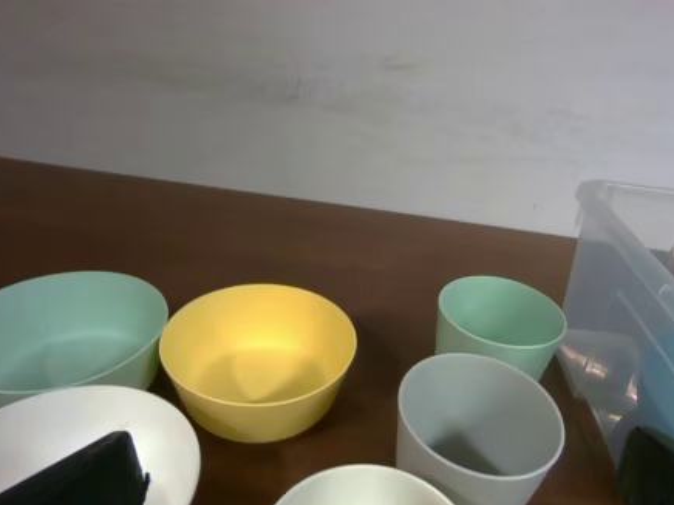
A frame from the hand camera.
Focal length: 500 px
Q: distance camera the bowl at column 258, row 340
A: 36.9 centimetres
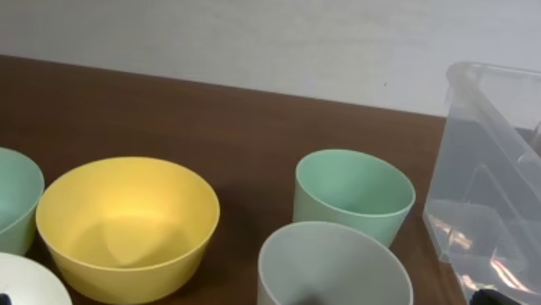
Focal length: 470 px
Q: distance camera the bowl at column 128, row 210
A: 36.9 centimetres
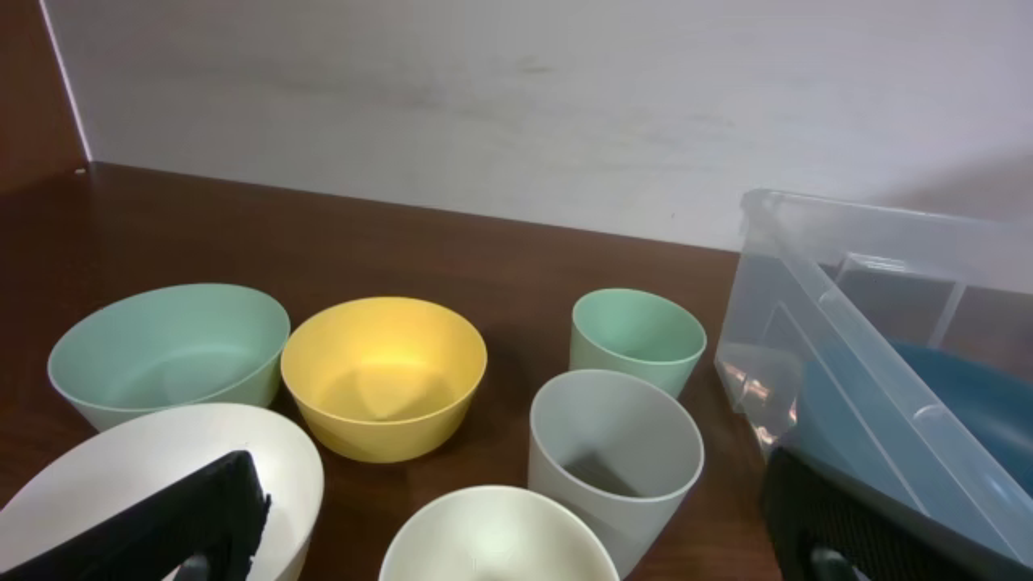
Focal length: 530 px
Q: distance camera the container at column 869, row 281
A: 39.5 centimetres
